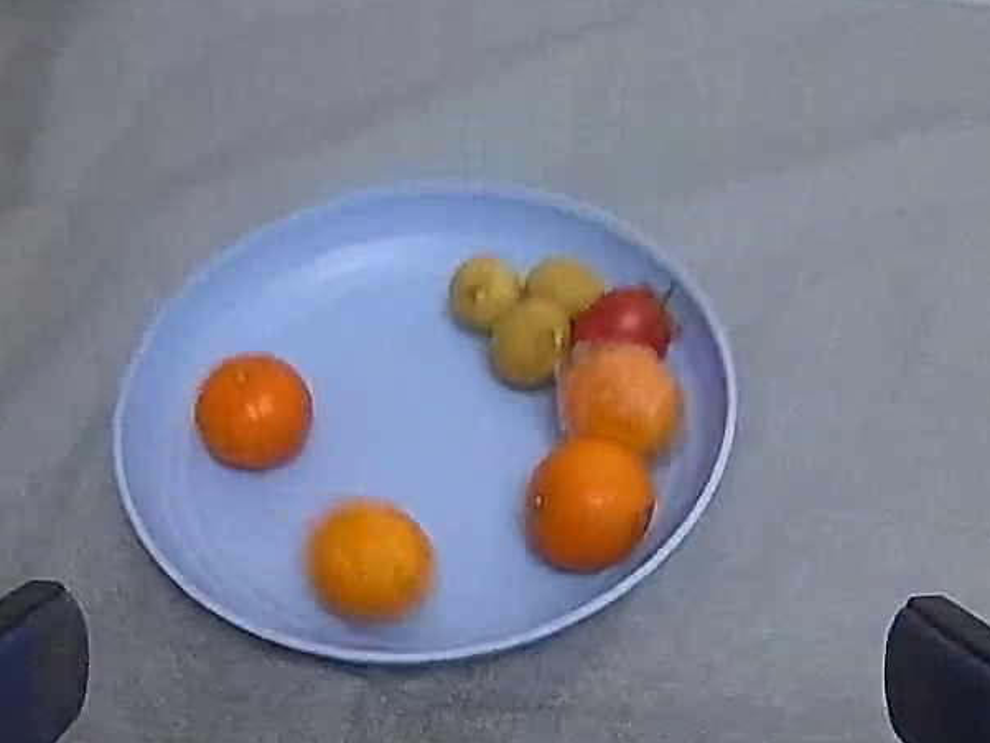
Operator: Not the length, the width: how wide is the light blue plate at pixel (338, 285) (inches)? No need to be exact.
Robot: Somewhere near 8 in.
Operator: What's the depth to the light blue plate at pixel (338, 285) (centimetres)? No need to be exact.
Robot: Looks like 44 cm.
